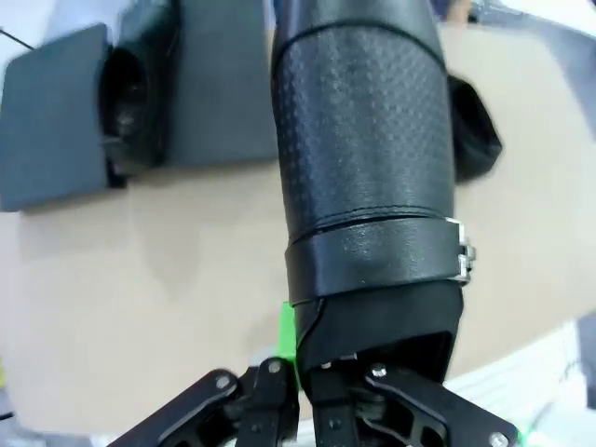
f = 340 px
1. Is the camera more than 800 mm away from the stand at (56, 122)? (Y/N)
N
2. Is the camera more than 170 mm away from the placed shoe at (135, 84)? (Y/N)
Y
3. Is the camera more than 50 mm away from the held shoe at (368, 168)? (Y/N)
Y
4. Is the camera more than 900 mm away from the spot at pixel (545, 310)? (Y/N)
N
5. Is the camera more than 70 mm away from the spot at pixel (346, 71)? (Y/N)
Y
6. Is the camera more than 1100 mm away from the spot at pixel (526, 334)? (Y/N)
N
